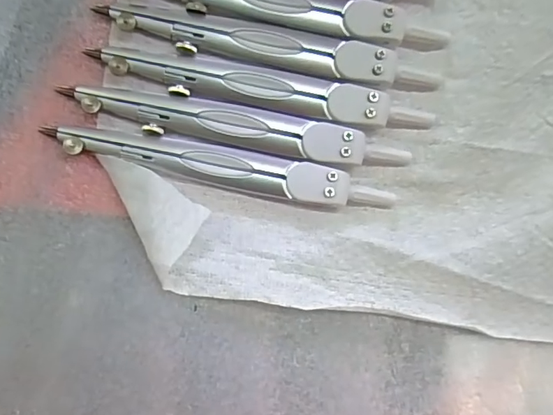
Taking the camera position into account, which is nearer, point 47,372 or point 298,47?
point 47,372

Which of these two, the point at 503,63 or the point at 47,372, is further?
the point at 503,63

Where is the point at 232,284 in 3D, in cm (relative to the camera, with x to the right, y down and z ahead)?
(-1.5, 2.5, 16.6)

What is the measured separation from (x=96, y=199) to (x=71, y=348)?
5.5 centimetres

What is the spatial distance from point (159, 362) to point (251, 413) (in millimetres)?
32

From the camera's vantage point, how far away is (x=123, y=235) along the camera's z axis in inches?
6.97

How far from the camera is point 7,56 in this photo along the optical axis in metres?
0.181

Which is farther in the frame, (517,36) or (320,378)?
(517,36)

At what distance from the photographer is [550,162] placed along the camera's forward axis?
202mm

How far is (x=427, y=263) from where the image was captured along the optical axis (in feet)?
0.615

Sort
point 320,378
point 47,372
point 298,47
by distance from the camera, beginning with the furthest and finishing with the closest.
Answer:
1. point 298,47
2. point 320,378
3. point 47,372

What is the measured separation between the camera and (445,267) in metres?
0.189

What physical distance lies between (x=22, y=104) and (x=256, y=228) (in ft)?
0.316

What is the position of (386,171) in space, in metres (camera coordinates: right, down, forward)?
(0.043, -0.014, 0.194)

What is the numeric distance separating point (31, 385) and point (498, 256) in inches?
6.60

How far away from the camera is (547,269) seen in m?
0.198

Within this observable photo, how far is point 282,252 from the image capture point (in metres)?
0.179

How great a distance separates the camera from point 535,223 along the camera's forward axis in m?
0.196

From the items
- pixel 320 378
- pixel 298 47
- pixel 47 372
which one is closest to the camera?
pixel 47 372

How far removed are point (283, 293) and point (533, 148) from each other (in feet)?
0.385

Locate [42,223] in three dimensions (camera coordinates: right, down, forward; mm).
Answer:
(-82, 6, 175)

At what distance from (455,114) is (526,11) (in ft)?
0.155

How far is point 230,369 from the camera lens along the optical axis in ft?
0.514
